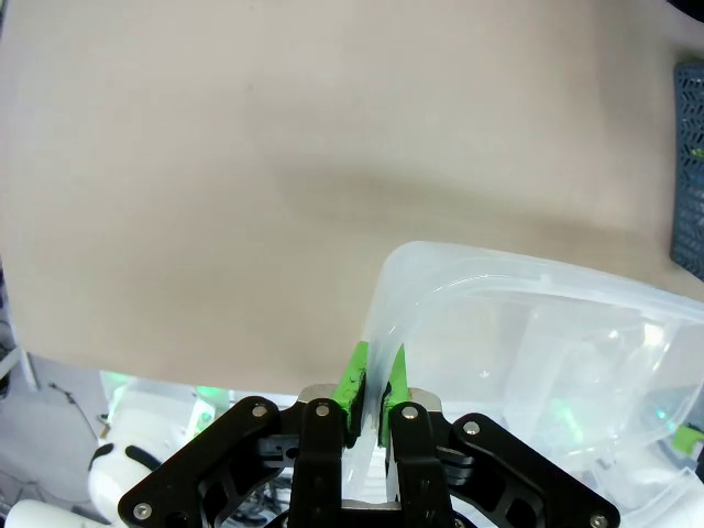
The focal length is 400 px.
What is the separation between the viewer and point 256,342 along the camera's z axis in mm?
432

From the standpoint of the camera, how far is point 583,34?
1.074 feet

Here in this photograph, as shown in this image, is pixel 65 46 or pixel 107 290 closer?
pixel 65 46

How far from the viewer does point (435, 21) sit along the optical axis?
32.3cm

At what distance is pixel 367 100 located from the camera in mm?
348

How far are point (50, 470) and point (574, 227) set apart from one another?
2.723m

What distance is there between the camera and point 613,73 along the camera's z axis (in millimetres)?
343

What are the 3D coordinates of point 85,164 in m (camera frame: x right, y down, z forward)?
(-0.281, -0.111, 0.345)

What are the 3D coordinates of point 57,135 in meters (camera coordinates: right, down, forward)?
(-0.317, -0.144, 0.329)

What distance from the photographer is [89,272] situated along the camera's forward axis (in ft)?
1.271

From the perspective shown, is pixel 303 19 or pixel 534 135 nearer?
pixel 303 19

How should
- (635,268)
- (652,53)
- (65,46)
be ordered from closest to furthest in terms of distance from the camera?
(65,46) < (652,53) < (635,268)

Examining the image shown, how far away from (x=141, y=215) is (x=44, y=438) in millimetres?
2138

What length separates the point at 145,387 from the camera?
0.553 m

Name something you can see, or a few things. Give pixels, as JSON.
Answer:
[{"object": "clear wall", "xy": [517, 319]}]

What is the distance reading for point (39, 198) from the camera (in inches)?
13.81

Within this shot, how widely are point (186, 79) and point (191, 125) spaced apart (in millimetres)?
46

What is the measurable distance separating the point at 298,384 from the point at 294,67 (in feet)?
1.131
